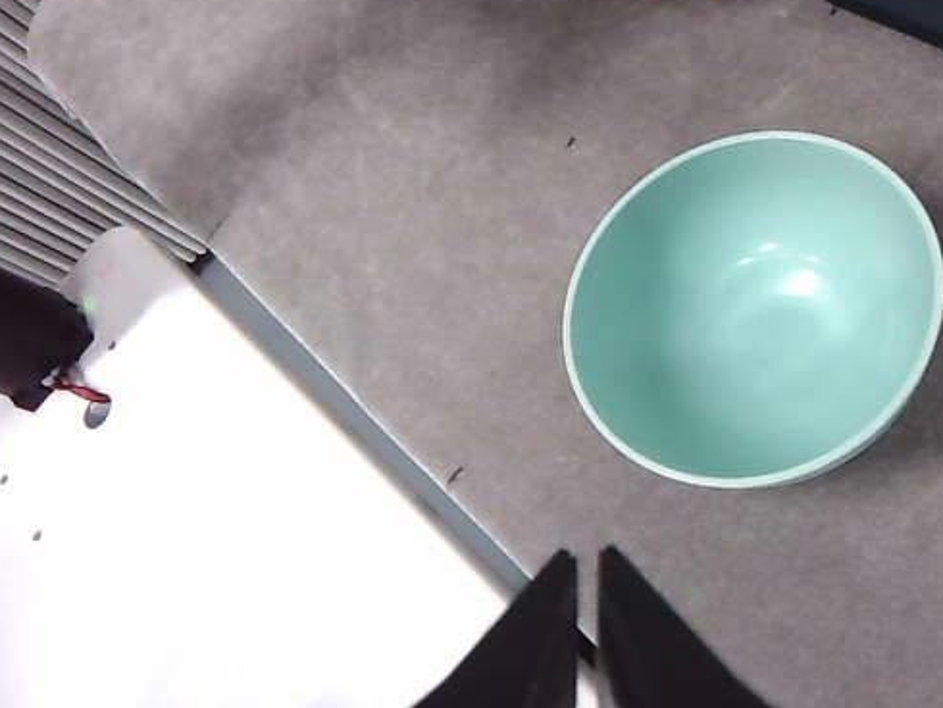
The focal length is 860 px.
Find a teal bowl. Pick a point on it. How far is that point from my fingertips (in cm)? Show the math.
Where the fingertips would meet: pixel (589, 577), depth ≈ 12.3 cm
Teal bowl: pixel (753, 312), depth ≈ 32.6 cm
Forward = object depth - fingertip depth = 32.6 - 12.3 = 20.3 cm
Right of the fingertips ≈ 6.3 cm
Down from the fingertips ≈ -5.1 cm
Straight-line distance = √(forward² + right² + down²) = √(20.3² + 6.3² + (-5.1)²) = 21.9 cm
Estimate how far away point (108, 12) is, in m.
0.593
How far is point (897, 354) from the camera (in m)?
0.286
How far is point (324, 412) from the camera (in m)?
0.405
